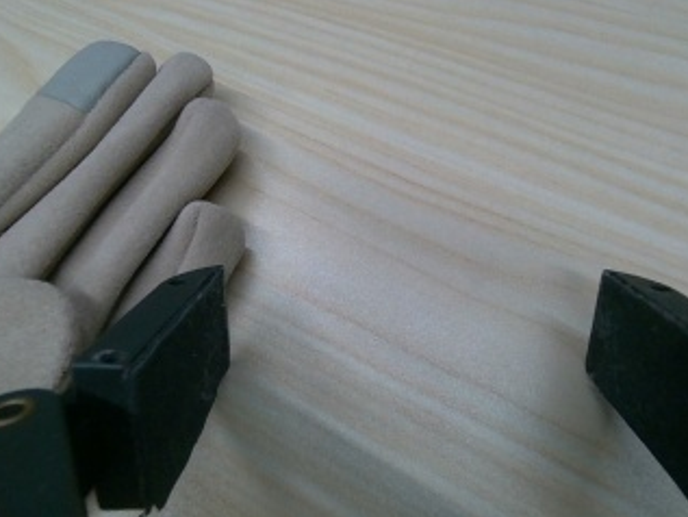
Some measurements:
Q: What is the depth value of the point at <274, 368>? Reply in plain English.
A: The range from the camera to the point at <274, 368> is 4.1 in.
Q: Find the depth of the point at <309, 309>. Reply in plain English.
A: The camera's distance to the point at <309, 309> comes out to 4.3 in.
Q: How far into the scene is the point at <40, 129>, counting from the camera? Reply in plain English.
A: The depth at the point at <40, 129> is 4.4 in.
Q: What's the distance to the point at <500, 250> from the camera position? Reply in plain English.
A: The z-distance from the camera to the point at <500, 250> is 4.6 in.
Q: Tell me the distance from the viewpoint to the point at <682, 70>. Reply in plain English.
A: The point at <682, 70> has a depth from the camera of 5.6 in.
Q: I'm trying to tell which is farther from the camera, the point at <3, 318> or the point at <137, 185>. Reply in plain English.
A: Of the two, the point at <3, 318> and the point at <137, 185>, the farther is the point at <137, 185>.
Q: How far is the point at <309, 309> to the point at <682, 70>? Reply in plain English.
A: distance from the point at <309, 309> to the point at <682, 70> is roughly 5.4 in
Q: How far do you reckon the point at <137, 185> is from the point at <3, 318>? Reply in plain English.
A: The distance from the point at <137, 185> to the point at <3, 318> is 1.9 in.
